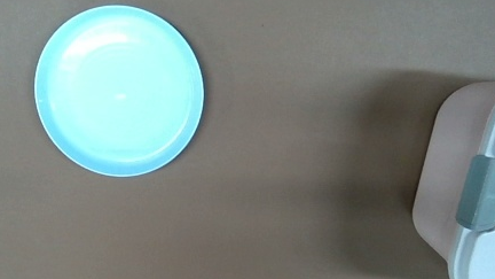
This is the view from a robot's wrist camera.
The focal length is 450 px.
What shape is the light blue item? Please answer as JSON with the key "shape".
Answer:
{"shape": "round"}
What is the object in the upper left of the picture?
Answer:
It is a plate.
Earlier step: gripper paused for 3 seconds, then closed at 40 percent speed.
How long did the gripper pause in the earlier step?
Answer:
The gripper paused for 3 seconds.
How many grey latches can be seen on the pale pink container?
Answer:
One grey latch can be seen.
Let me know whether the blue plate at (120, 91) exceeds 40 centimeters in width.
Answer:
No
